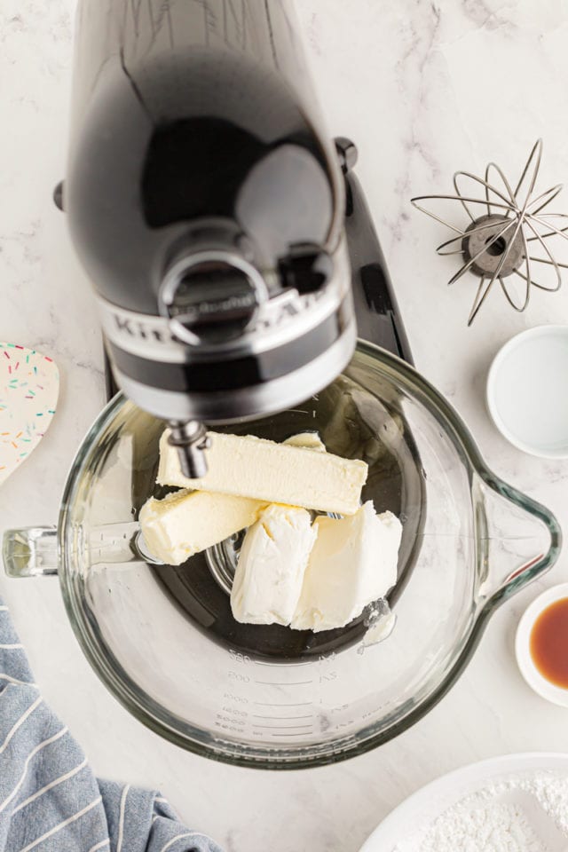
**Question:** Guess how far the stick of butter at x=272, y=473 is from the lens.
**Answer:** I'd estimate 70.7 centimeters.

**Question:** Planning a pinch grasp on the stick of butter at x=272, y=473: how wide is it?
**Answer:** It's about 3.4 centimeters across.

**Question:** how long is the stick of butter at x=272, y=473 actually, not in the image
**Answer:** Best guess, 11.8 centimeters.

